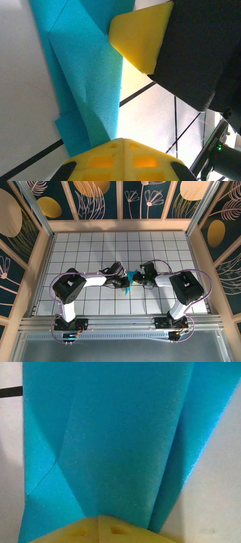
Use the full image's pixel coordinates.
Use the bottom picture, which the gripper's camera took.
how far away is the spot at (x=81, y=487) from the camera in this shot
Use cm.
9.8
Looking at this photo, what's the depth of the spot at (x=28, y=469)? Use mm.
115
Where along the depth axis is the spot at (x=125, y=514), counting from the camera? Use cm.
8.9
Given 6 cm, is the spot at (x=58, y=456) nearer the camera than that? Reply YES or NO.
NO
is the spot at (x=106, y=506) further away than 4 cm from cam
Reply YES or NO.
YES
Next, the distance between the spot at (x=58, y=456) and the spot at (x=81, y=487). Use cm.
1.6
